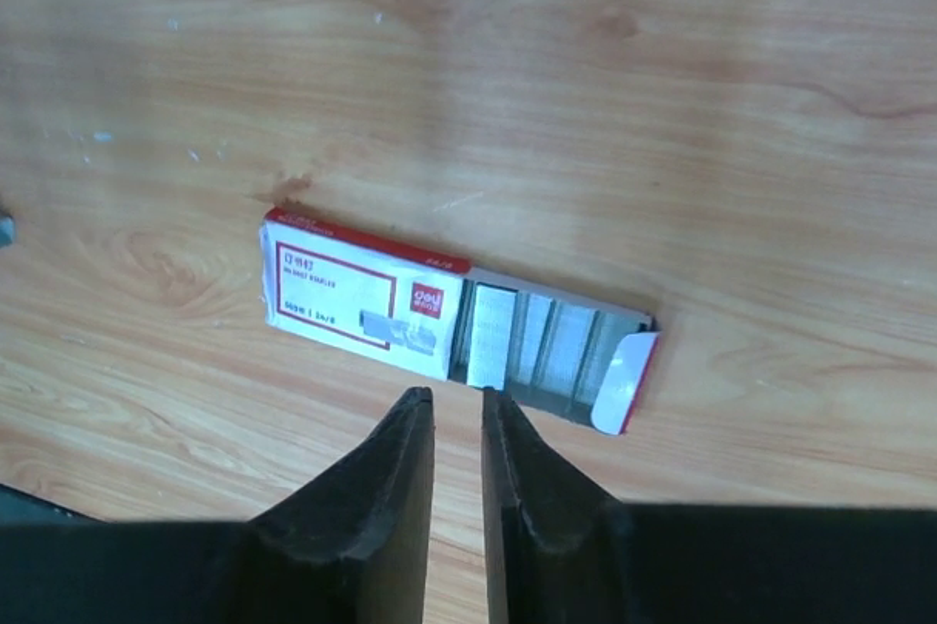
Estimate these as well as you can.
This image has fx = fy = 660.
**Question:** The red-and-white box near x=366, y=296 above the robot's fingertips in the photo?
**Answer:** yes

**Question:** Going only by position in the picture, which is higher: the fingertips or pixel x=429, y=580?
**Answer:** the fingertips

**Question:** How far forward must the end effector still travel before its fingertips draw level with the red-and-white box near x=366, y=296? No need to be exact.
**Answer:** ~6 cm

